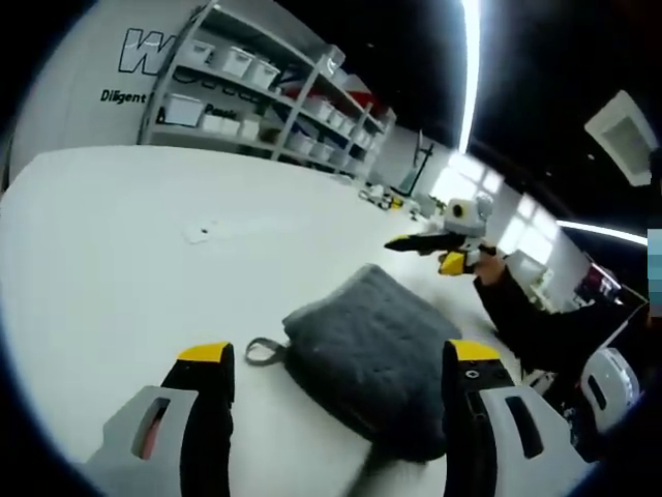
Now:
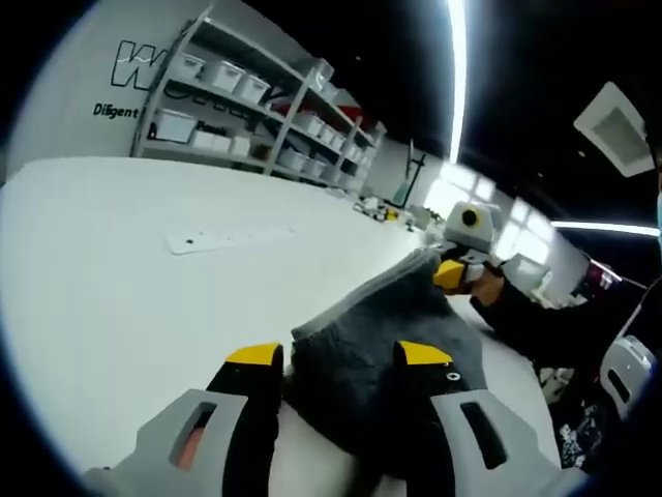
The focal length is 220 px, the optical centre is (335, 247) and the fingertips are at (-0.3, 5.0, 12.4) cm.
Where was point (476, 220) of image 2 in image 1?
[462, 212]
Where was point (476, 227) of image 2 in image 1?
[463, 218]
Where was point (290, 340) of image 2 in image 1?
[281, 329]
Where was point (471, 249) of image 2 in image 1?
[466, 237]
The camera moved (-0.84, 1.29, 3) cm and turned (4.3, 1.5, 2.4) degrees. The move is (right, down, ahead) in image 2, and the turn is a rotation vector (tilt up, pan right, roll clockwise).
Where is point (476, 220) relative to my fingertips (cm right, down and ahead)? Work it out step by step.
Same point in image 1: (462, 212)
Lens distortion: too large to triangulate
Depth ≈ 26.6 cm
Right of the camera ≈ 20.2 cm
Down from the camera ≈ -4.0 cm
Offset = (right, down, depth) - fingertips = (20.2, -4.0, 26.6) - (-0.3, 5.0, 12.4) = (20.5, -9.0, 14.2) cm
Between the fingers? no
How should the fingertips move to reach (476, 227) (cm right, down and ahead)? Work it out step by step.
Same point in image 1: (463, 218)
Lens distortion: too large to triangulate
Depth ≈ 26.7 cm
Right of the camera ≈ 20.2 cm
Down from the camera ≈ -2.9 cm
Offset = (right, down, depth) - fingertips = (20.2, -2.9, 26.7) - (-0.3, 5.0, 12.4) = (20.5, -7.9, 14.3) cm
Between the fingers? no
